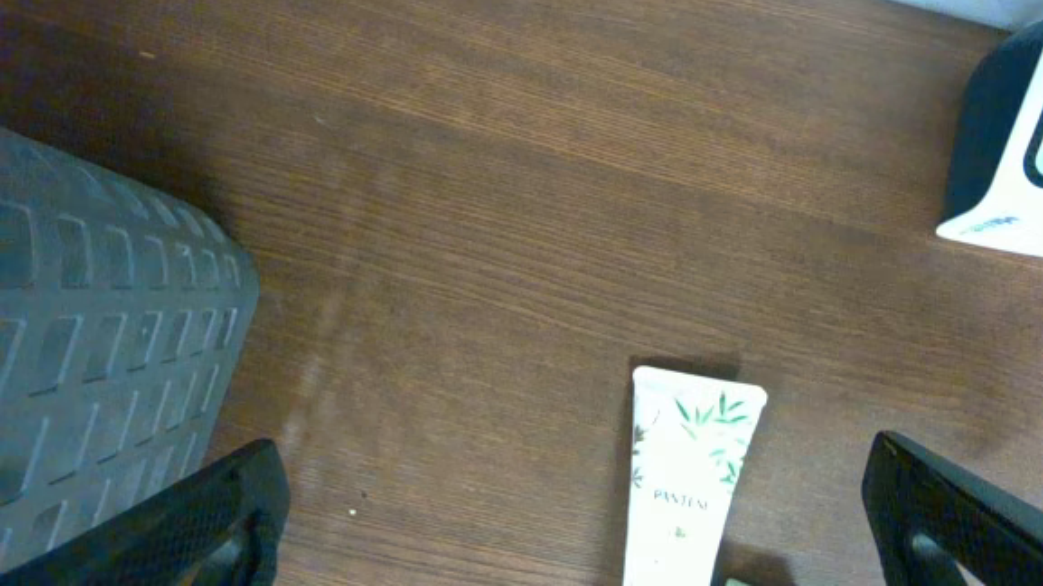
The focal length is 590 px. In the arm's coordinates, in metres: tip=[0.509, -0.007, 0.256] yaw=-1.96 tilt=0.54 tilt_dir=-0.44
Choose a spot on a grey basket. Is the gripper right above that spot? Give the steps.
Grey basket: pixel (127, 275)
Where the gripper would land: (564, 354)
Gap right in the picture ≈ -0.163 m
Gap up in the picture ≈ 0.037 m
Picture right, in the arm's axes = (cos(yaw), sin(yaw)) = (cos(-1.96), sin(-1.96)) = (-0.379, -0.925)
Picture up, in the arm's axes = (-sin(yaw), cos(yaw)) = (0.925, -0.379)
Move = gap right * picture right + gap up * picture up = -0.163 * (-0.379, -0.925) + 0.037 * (0.925, -0.379) = (0.096, 0.137) m
Goal = tip + move = (0.509, -0.007) + (0.096, 0.137) = (0.605, 0.130) m
Distance to move = sqrt(0.096^2 + 0.137^2) = 0.167 m
Lined up (within 0.02 m)? 0.167 >= 0.02, so no
